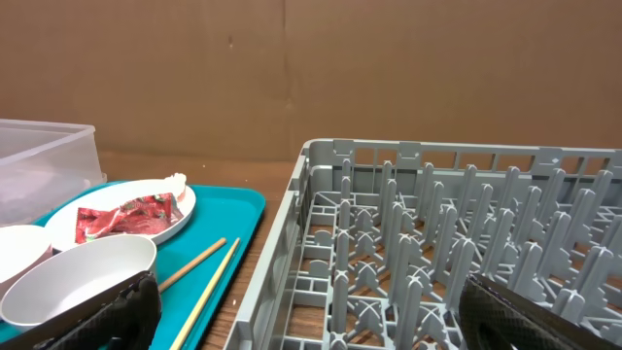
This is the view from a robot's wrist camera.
The camera is separated from the spot at pixel column 125, row 42 by 59.8 centimeters.
The spot at pixel column 99, row 331 lies at roughly 6.9 centimeters from the camera.
In the depth comparison of the spot at pixel column 262, row 220 and the spot at pixel column 510, row 246, the closer one is the spot at pixel column 510, row 246.
